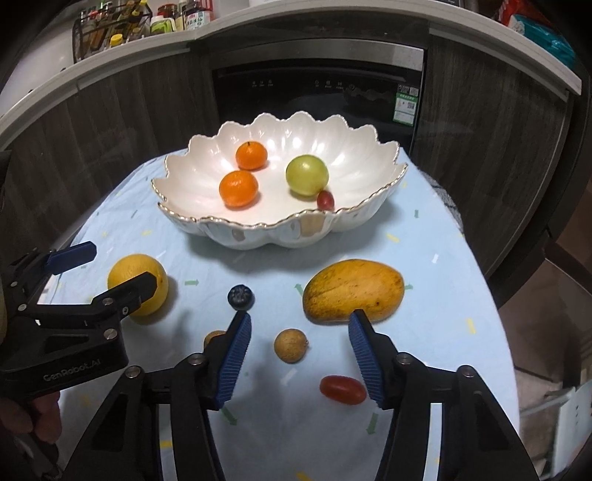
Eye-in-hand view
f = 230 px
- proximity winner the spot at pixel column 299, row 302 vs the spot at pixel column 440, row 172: the spot at pixel column 299, row 302
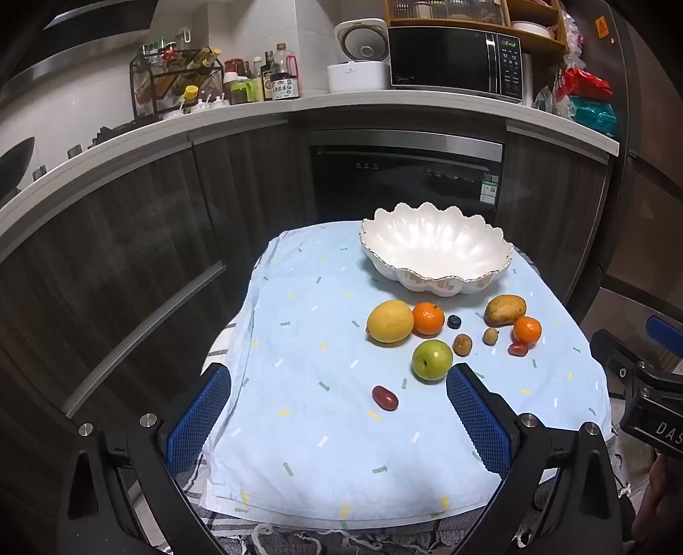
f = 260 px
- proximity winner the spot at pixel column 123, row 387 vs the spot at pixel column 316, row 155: the spot at pixel column 123, row 387
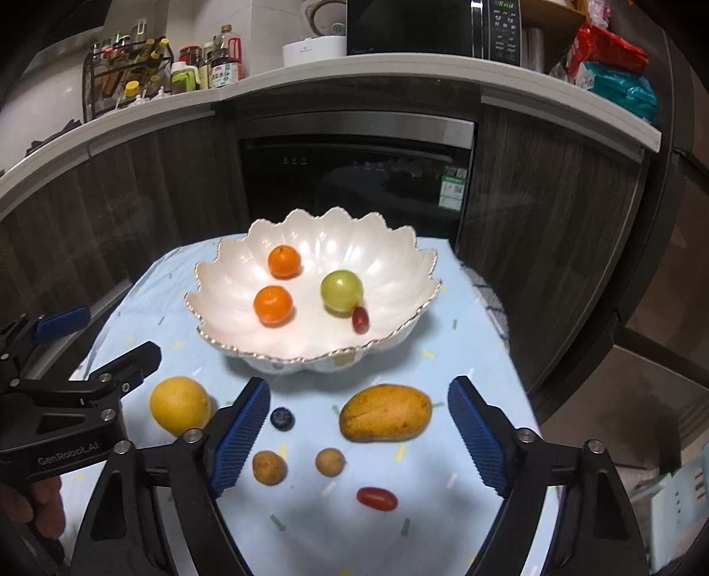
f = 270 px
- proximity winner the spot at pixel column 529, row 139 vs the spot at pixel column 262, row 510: the spot at pixel column 262, row 510
